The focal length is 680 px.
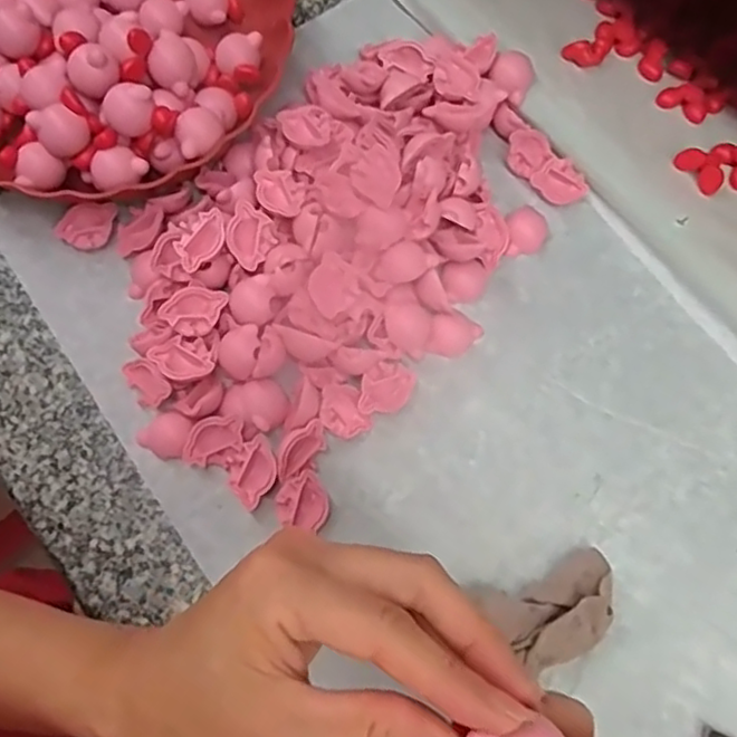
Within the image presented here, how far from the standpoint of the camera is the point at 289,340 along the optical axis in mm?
371

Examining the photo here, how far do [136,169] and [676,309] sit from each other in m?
0.337

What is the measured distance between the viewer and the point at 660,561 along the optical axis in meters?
0.390

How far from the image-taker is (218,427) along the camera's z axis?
37.1 centimetres

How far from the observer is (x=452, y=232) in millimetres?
411

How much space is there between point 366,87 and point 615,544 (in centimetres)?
30.8

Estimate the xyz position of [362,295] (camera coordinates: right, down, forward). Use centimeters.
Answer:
(-0.5, -4.2, 38.4)

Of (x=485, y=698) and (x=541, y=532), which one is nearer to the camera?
(x=485, y=698)

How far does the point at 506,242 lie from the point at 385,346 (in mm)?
105

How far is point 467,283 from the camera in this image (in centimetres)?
41.9

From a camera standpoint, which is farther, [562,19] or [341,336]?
[562,19]

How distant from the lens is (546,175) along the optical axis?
437 millimetres

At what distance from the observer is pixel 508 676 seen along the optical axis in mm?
211

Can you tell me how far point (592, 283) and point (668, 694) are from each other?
9.16 inches

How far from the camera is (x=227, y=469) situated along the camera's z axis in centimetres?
37.4

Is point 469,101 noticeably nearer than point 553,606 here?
No

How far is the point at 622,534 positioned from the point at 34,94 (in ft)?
1.389

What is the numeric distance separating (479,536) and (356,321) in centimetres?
13.8

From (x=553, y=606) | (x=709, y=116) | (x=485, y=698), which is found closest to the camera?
(x=485, y=698)

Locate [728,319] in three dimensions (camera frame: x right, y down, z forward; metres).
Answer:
(0.218, -0.031, 0.429)

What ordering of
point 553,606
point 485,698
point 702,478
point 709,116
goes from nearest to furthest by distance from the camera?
point 485,698
point 553,606
point 702,478
point 709,116

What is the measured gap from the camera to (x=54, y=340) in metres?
0.392

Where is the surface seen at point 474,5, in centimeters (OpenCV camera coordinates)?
(7.2, -25.3, 46.8)
